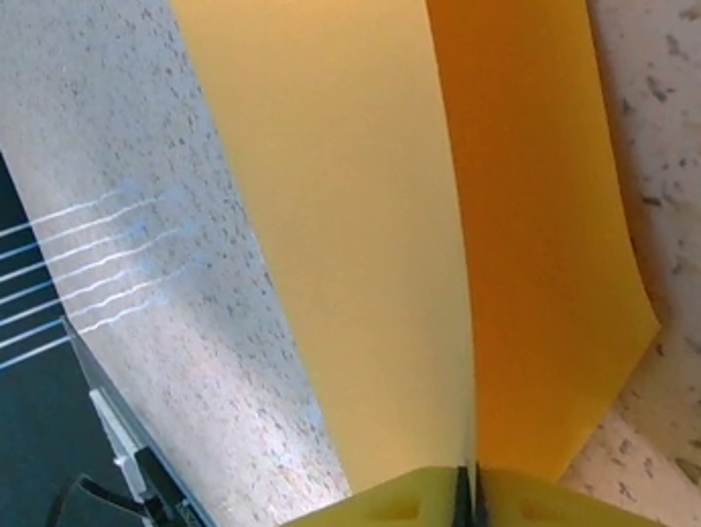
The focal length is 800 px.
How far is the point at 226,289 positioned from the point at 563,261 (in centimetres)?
16.6

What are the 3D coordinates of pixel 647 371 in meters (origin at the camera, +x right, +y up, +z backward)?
(0.035, -0.013, -0.091)

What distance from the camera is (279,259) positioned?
16.5 centimetres

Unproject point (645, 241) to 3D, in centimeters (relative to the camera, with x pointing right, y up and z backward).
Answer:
(3.2, 0.2, -8.3)

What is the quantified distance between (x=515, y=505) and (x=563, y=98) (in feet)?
0.133

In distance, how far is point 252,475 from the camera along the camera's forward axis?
30.8 centimetres

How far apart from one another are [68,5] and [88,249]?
195 mm

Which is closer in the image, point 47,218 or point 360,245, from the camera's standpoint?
point 360,245

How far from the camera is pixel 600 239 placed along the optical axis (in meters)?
0.081

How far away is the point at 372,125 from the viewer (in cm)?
10.3

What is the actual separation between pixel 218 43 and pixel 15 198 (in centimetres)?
58.6

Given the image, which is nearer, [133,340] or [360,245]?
[360,245]

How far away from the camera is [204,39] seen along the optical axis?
15.0 centimetres

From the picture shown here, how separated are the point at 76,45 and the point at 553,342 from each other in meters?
0.240

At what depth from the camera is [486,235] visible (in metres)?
0.082

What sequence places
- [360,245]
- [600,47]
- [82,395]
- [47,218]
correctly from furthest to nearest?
1. [82,395]
2. [47,218]
3. [360,245]
4. [600,47]

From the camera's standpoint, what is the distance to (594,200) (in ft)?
0.262

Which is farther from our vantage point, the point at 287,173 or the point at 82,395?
the point at 82,395

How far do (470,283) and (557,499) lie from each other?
2.3 centimetres

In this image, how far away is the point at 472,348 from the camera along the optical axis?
87 millimetres

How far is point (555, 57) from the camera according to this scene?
0.249ft

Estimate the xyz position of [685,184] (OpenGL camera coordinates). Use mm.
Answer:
(33, 8, -75)

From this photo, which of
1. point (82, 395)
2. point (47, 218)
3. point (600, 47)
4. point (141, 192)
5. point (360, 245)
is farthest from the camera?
point (82, 395)
